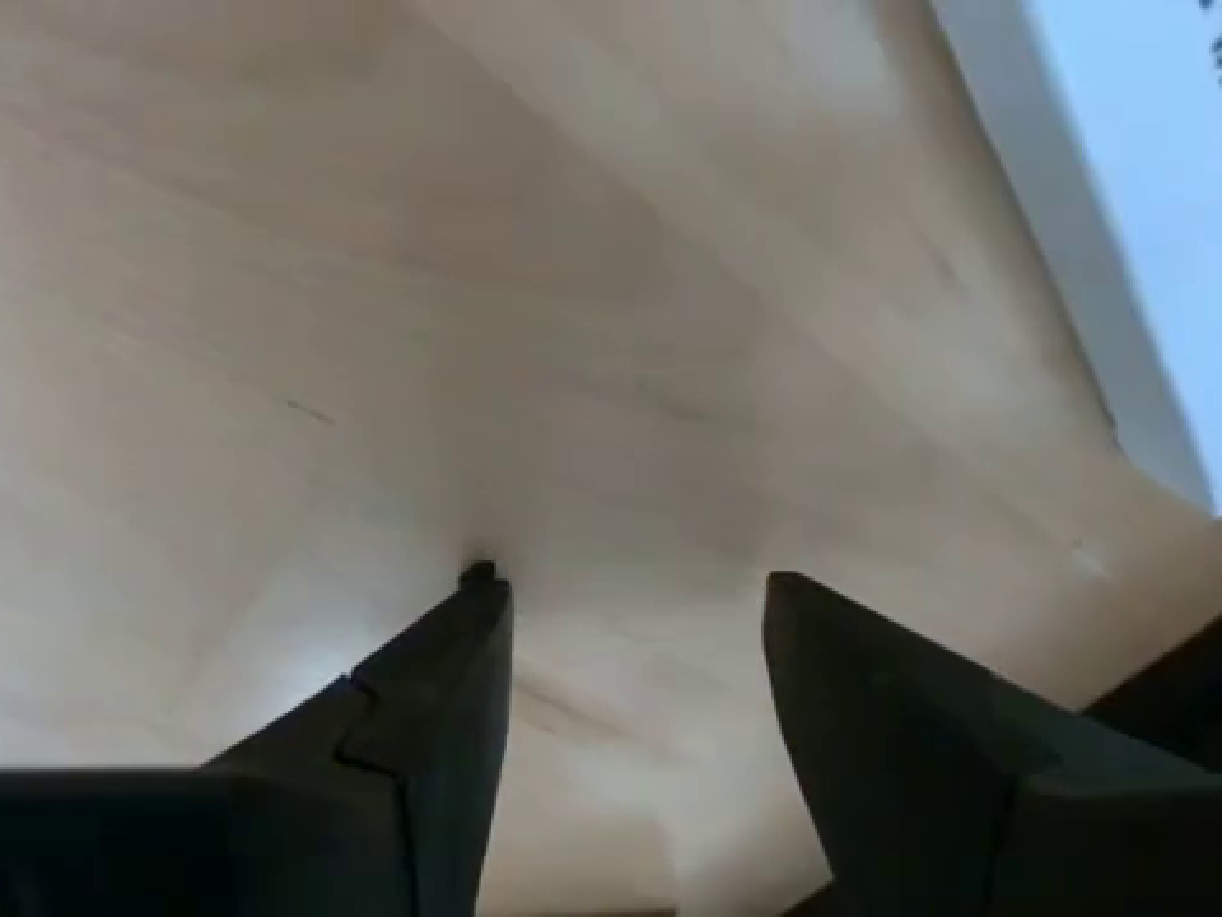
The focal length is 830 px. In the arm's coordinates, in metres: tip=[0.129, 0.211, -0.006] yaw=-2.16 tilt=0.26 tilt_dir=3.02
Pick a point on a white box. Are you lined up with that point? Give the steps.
White box: at (1200, 217)
Spot straight below the gripper: (629, 587)
Error right in the picture ≈ 0.052 m
Error up in the picture ≈ 0.052 m
Picture right, in the arm's axes = (cos(yaw), sin(yaw)) = (cos(-2.16), sin(-2.16)) = (-0.556, -0.831)
Picture up, in the arm's axes = (-sin(yaw), cos(yaw)) = (0.831, -0.556)
Move = error right · picture right + error up · picture up = 0.052 · (-0.556, -0.831) + 0.052 · (0.831, -0.556) = (0.014, -0.072) m
Target = tip + move = (0.129, 0.211) + (0.014, -0.072) = (0.143, 0.139) m
Distance to move = √(0.014² + (-0.072)²) = 0.073 m
Lined up (within 0.02 m)? 0.073 ≥ 0.02, so no
